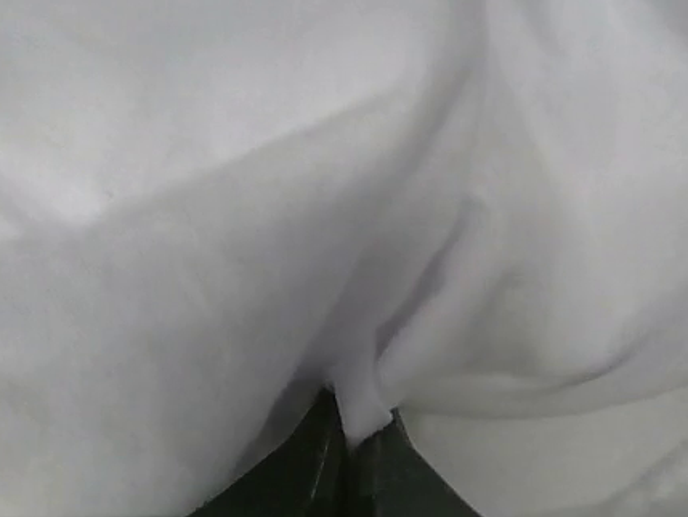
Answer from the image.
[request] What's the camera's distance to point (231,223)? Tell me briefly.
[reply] 0.140 m or so.
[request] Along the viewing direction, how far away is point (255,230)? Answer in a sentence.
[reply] Point (255,230) sits about 0.140 m away.
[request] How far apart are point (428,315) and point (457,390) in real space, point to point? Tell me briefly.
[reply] Looks like 0.019 m.
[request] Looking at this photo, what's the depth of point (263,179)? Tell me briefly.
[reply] 0.138 m, roughly.
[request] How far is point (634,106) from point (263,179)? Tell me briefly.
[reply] Somewhere around 0.083 m.
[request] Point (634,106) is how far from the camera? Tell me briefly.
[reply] About 0.136 m from the camera.
